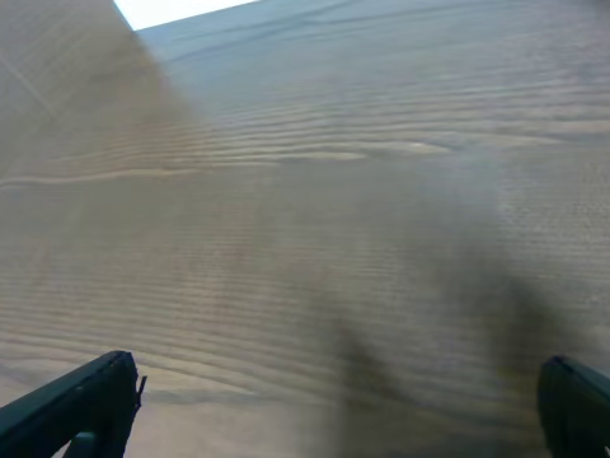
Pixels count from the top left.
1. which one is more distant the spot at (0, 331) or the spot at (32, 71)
the spot at (32, 71)
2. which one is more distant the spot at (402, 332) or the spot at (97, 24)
the spot at (97, 24)
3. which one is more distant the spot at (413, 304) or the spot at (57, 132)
the spot at (57, 132)
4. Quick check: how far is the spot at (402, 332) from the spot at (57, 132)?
approx. 0.516 m
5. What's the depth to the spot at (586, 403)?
approx. 0.072 m
